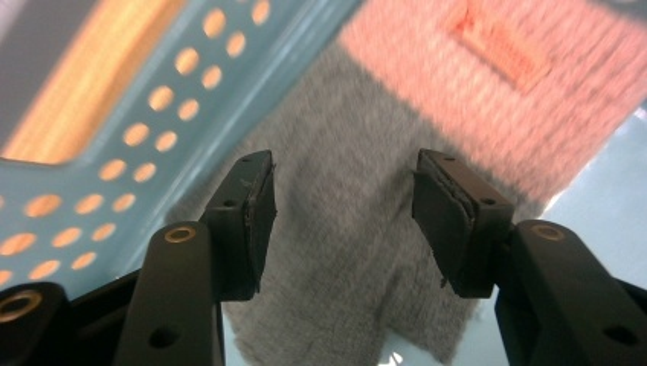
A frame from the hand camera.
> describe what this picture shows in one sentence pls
A black two-finger gripper is over a grey and pink knit cloth lying in a blue plastic basket with holes in its side.
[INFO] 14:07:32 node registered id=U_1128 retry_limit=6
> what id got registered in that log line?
U_1128
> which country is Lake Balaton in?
Lake Balaton is in Hungary.
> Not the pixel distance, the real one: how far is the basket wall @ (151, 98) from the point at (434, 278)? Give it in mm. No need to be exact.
Measured point to point, the basket wall @ (151, 98) and the point at (434, 278) are 117 millimeters apart.
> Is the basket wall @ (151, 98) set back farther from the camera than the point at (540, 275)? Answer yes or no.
Yes.
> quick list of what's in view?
gripper fingers, grey and pink fabric, blue perforated basket
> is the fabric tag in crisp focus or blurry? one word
Blurry
